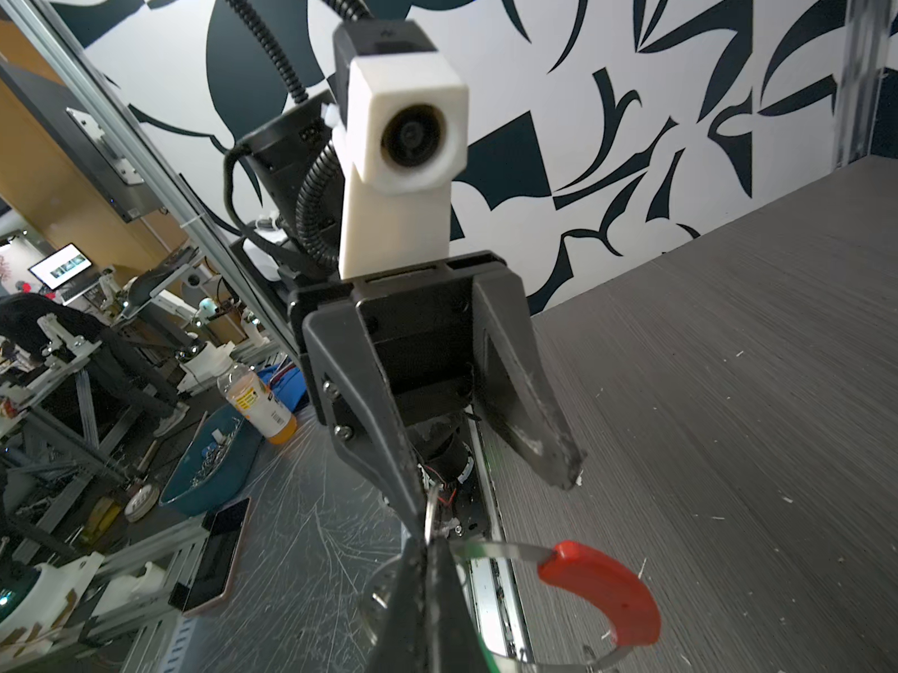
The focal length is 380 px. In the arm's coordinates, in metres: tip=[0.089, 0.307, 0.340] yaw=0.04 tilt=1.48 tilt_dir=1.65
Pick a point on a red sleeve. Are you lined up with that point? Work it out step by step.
Red sleeve: pixel (606, 587)
Spot straight below the gripper: below the image
Gap right in the image ≈ 0.038 m
Gap up in the image ≈ 0.002 m
Image right, in the arm's axes = (cos(yaw), sin(yaw)) = (cos(0.04), sin(0.04)) = (0.999, 0.040)
Image up, in the arm's axes = (-sin(yaw), cos(yaw)) = (-0.040, 0.999)
Move = gap right × image right + gap up × image up = 0.038 × (0.999, 0.040) + 0.002 × (-0.040, 0.999) = (0.038, 0.004) m
Target = tip + move = (0.089, 0.307) + (0.038, 0.004) = (0.127, 0.311) m
Length of the move = √(0.038² + 0.004²) = 0.038 m
Lined up (within 0.02 m)? 0.038 ≥ 0.02, so no
